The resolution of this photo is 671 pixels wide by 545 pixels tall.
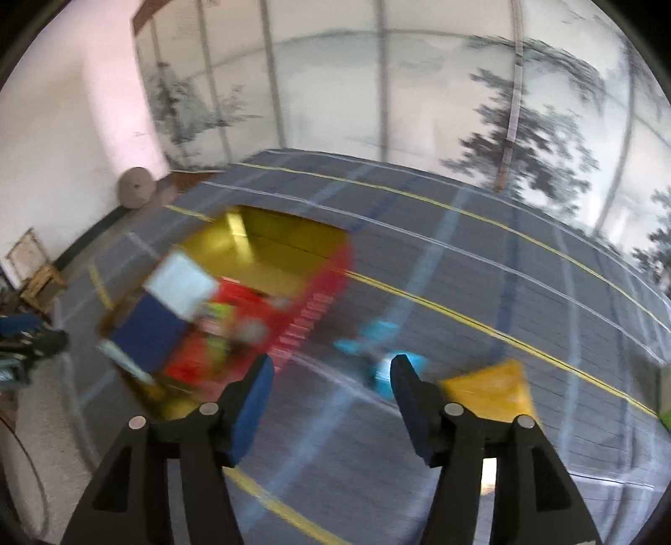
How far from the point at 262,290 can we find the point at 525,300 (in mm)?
296

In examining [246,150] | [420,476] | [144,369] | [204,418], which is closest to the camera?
[204,418]

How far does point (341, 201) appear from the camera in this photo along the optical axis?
1.290 ft

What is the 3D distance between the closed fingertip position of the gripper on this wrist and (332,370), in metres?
0.076

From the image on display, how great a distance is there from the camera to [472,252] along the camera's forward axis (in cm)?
29.2

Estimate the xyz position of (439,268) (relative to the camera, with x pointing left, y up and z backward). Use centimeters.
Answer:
(-12.3, 2.4, -27.4)

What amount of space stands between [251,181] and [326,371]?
0.441m

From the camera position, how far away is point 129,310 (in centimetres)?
17.4

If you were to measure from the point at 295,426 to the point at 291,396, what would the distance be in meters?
0.025

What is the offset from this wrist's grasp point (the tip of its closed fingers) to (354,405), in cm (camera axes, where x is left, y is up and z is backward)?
(-1.6, -4.9, -4.9)

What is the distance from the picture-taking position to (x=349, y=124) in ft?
2.991

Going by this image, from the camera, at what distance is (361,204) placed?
0.382 meters

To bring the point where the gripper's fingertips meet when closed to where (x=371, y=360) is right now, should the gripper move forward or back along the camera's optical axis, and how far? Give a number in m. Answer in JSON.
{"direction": "forward", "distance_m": 0.056}

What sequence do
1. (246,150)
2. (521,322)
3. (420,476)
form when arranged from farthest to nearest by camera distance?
(246,150), (521,322), (420,476)

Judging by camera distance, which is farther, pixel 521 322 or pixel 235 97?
pixel 235 97

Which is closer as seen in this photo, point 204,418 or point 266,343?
point 204,418

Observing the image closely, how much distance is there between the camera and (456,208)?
36.9cm

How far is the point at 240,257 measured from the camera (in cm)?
31.1

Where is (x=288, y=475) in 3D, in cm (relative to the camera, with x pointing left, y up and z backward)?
(2.9, -12.8, -14.3)

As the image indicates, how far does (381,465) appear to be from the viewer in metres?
0.145

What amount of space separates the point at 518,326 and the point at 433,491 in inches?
7.05

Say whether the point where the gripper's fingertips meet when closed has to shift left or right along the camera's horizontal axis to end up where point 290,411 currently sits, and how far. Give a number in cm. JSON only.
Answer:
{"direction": "left", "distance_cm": 3.1}

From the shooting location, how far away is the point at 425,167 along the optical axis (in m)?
0.884

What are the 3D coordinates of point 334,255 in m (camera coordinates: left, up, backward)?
(-0.003, 0.030, -0.220)

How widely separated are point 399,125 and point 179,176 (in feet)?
6.000

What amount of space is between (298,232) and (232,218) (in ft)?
0.326

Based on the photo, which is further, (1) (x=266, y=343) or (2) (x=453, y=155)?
(2) (x=453, y=155)
